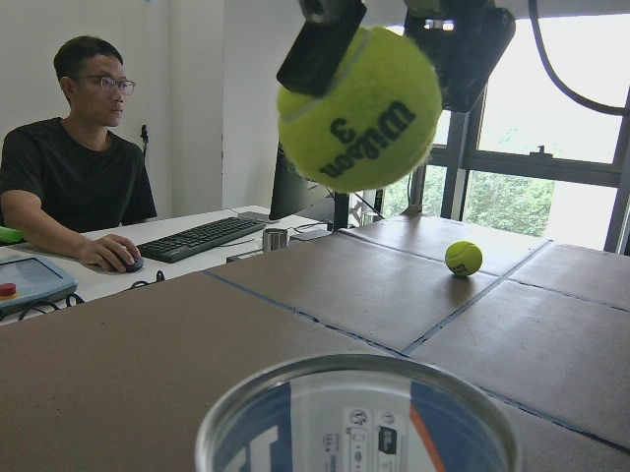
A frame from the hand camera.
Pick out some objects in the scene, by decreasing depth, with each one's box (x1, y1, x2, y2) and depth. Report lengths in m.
1. black keyboard: [138, 217, 265, 263]; 1.188 m
2. silver metal cup: [263, 228, 287, 252]; 1.008 m

